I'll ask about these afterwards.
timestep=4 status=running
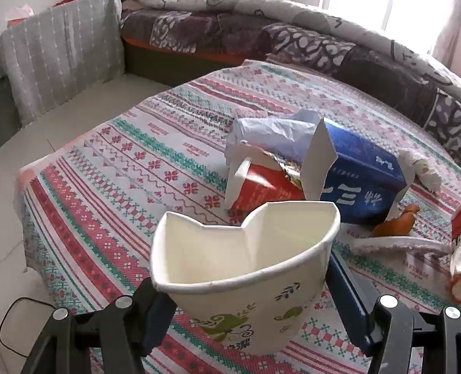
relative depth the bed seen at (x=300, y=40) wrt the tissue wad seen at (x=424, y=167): 0.299 metres
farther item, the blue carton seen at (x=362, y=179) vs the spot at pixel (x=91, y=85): the spot at pixel (x=91, y=85)
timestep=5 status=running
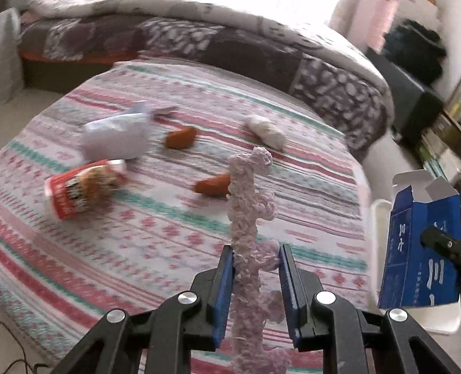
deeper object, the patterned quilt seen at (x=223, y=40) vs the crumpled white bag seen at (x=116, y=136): the patterned quilt
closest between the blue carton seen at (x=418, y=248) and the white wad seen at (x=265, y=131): the blue carton
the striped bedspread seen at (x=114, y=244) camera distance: 0.227 metres
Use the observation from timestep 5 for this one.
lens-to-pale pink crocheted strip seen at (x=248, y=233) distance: 0.124 metres
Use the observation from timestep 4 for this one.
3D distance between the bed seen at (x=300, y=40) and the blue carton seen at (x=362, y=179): 0.566 metres
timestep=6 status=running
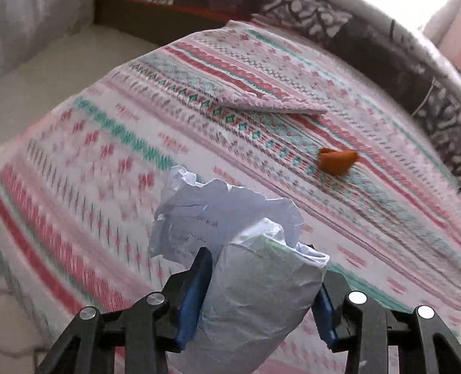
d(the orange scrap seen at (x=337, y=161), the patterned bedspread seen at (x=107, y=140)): 0.247 metres
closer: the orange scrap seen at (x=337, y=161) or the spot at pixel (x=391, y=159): the orange scrap seen at (x=337, y=161)
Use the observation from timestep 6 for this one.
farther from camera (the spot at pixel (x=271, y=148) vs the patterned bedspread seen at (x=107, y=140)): the spot at pixel (x=271, y=148)
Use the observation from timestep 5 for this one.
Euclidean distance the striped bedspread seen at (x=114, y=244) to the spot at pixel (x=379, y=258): 0.342 metres
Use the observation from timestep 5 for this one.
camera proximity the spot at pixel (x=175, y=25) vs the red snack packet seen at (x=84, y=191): the red snack packet seen at (x=84, y=191)
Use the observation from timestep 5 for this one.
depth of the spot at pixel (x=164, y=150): 0.335 metres
